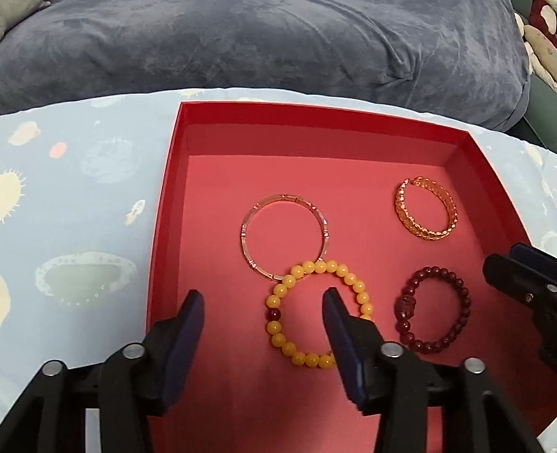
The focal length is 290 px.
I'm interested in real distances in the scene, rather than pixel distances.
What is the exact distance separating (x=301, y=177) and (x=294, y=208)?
1.14 inches

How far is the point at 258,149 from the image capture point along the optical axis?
211 millimetres

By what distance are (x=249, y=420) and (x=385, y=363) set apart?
9.1 cm

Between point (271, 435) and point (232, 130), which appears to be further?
point (232, 130)

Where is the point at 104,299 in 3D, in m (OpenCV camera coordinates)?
(-0.101, 0.043, 0.144)

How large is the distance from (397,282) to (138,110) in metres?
0.258

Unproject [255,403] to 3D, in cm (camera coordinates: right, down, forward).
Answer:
(-1.1, 9.1, 12.9)

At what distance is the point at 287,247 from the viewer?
0.593 ft

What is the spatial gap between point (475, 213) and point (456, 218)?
0.026m

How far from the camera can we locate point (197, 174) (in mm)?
199

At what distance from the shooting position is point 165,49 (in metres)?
0.521

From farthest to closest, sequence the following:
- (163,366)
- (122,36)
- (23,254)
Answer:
(122,36)
(23,254)
(163,366)

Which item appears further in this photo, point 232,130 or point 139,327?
point 232,130

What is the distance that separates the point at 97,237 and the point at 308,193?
0.147 meters

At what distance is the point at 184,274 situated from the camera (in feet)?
0.527

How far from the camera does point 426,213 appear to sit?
21.4 centimetres

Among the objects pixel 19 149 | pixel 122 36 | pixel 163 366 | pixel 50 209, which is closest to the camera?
pixel 163 366

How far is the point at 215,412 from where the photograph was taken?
124 mm

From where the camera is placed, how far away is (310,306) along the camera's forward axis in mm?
163

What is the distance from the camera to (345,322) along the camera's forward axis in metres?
0.093

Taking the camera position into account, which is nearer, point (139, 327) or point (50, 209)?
point (139, 327)

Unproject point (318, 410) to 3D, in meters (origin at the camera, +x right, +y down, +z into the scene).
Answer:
(0.022, 0.097, 0.132)

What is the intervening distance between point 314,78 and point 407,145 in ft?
1.707
